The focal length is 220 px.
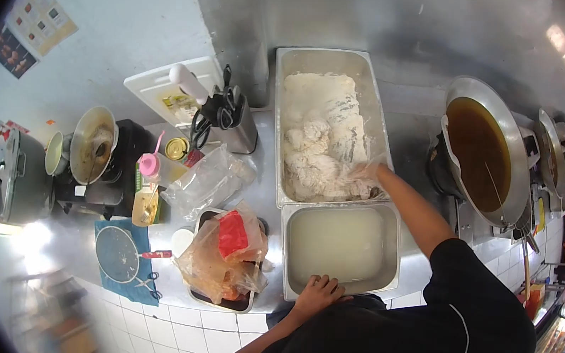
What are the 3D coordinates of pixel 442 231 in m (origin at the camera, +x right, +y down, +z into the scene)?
(0.307, 0.107, 0.328)

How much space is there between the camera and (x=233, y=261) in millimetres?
453

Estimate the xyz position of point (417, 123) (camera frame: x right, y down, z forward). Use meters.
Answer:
(0.512, -0.205, 0.695)

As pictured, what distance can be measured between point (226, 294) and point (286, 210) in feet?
0.984

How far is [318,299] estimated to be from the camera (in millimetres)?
460

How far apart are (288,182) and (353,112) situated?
0.355 meters

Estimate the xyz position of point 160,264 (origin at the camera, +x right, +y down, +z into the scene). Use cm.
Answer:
(-44.1, 31.2, 64.7)

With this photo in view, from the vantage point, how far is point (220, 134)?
60.6 centimetres

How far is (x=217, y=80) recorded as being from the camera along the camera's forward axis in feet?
1.543

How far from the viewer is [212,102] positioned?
1.523 ft

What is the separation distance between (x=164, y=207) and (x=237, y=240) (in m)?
0.402

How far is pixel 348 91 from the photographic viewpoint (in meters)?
0.761

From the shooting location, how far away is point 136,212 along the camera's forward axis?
644mm

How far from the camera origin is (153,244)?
0.694 metres

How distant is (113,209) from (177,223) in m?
0.283

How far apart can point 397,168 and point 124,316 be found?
244.1cm

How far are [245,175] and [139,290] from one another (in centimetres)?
62.6

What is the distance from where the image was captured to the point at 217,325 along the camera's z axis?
133.3cm
